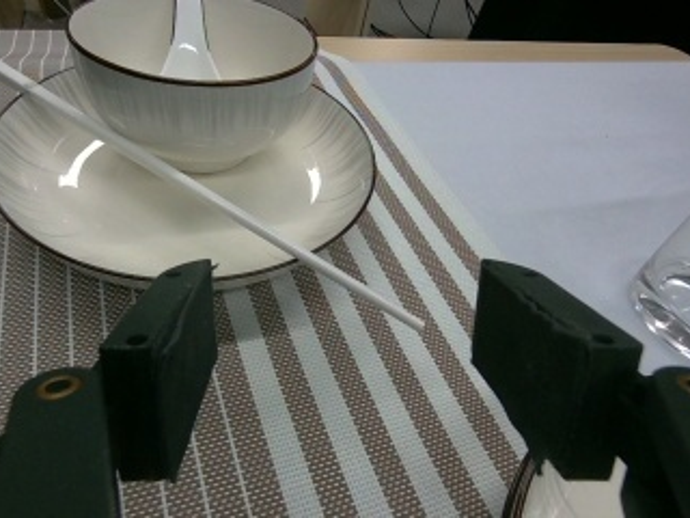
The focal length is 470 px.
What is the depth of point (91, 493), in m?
0.05
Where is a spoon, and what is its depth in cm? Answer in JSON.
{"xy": [188, 63], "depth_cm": 24.6}
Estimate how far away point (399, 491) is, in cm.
16.4
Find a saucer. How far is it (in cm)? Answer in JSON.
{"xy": [119, 221], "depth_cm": 22.3}
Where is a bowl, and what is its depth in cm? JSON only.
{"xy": [208, 124], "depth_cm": 19.5}
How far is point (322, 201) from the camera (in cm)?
24.5
